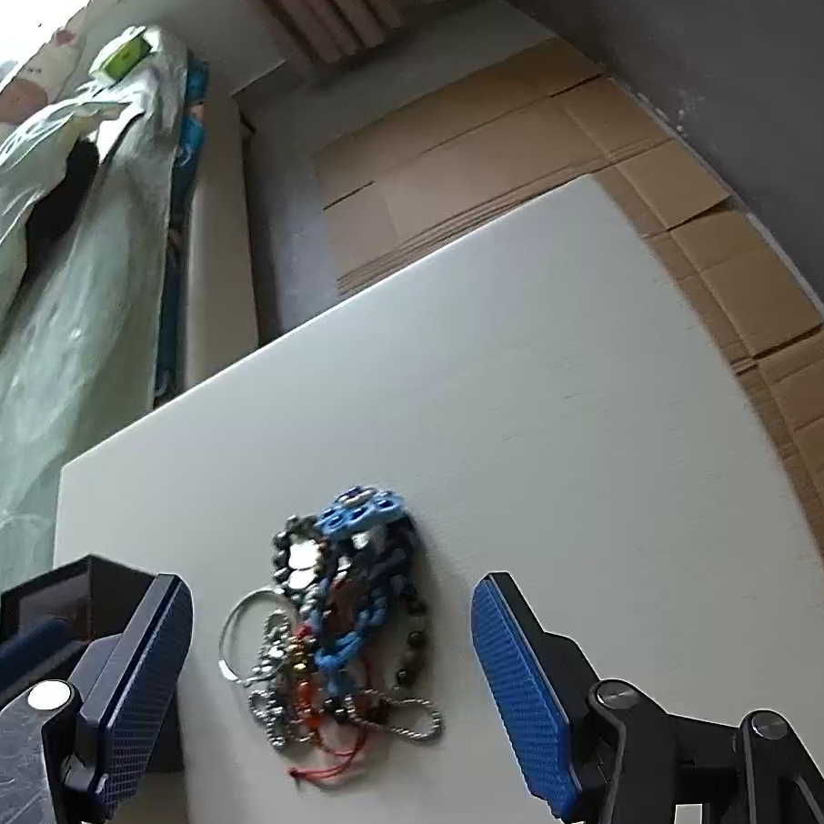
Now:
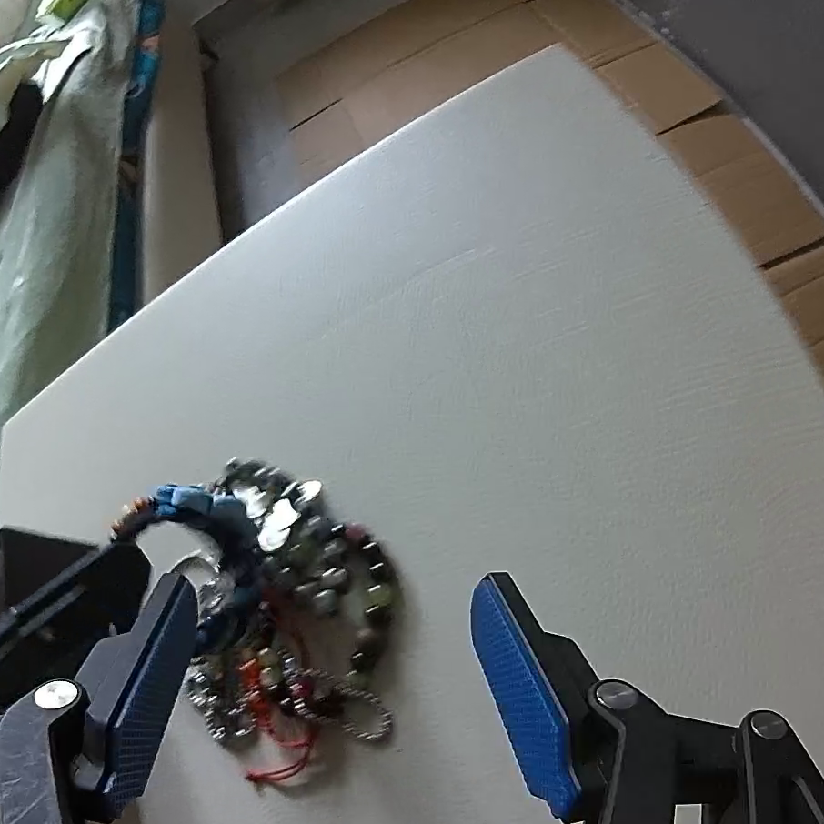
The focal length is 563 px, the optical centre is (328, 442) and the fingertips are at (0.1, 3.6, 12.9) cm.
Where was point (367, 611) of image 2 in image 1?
[410, 635]
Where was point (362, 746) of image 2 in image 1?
[409, 746]
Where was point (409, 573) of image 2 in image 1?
[447, 603]
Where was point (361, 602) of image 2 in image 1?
[403, 626]
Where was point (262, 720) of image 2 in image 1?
[316, 729]
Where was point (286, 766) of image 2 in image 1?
[329, 767]
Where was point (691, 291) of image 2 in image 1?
[683, 389]
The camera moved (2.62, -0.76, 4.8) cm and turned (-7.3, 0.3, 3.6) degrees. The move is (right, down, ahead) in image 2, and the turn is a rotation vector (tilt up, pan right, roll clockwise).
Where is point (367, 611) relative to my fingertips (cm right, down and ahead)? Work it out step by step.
In image 1: (410, 635)
Lens distortion: too large to triangulate
Depth by eye ≈ 18.2 cm
Right of the camera = (x - centre x) * depth / focal length = (367 - 328) * 18.2 / 563 = 1.3 cm
Down from the camera = (y - centre y) * depth / focal length = (611 - 442) * 18.2 / 563 = 5.5 cm
From the fingertips = (right, down, depth) - fingertips = (1.3, 5.5, 18.2) - (0.1, 3.6, 12.9) = (1.2, 1.9, 5.3) cm
Between the fingers? no
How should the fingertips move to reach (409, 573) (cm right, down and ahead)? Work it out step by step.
In image 1: (447, 603)
Lens distortion: too large to triangulate
Depth by eye ≈ 18.1 cm
Right of the camera = (x - centre x) * depth / focal length = (409 - 328) * 18.1 / 563 = 2.6 cm
Down from the camera = (y - centre y) * depth / focal length = (573 - 442) * 18.1 / 563 = 4.2 cm
From the fingertips = (right, down, depth) - fingertips = (2.6, 4.2, 18.1) - (0.1, 3.6, 12.9) = (2.5, 0.6, 5.2) cm
Between the fingers? no
